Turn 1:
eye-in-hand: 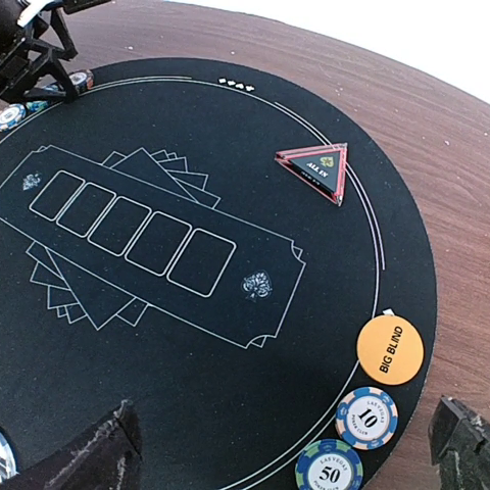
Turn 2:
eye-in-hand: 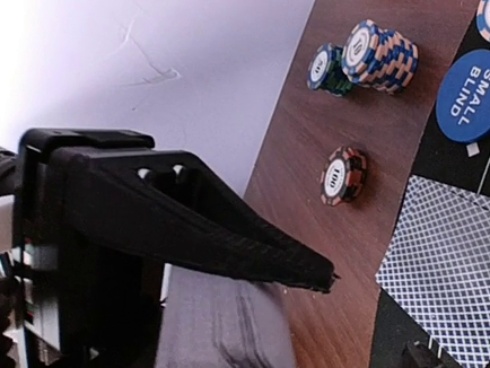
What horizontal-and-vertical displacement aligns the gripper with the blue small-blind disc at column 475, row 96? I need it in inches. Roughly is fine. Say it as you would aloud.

Right by three inches, up by two inches

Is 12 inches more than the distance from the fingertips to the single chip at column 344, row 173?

Yes

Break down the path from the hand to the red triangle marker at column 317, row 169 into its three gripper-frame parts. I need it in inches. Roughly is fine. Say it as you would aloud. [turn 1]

Right by one inch, up by one inch, forward by nine inches

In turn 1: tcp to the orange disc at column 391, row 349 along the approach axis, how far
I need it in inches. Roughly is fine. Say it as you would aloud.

Four inches

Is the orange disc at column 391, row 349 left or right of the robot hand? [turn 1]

Right

